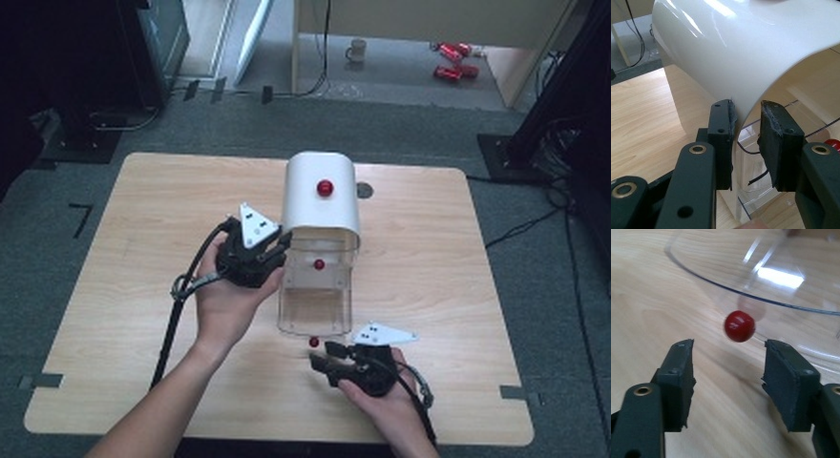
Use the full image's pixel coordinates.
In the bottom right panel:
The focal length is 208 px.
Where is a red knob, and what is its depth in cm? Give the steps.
Location: (739, 325)
Opposite edges: (728, 315), (750, 337)
Span in the image = √((750 - 728)² + (337 - 315)²) = 31 px
Physical span ≈ 1.6 cm
Depth = focal length × physical span / span in the image = 208 × 1.6 / 31 = 10.7 cm
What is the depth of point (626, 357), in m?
0.178
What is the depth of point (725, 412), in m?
0.121
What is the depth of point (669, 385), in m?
0.071
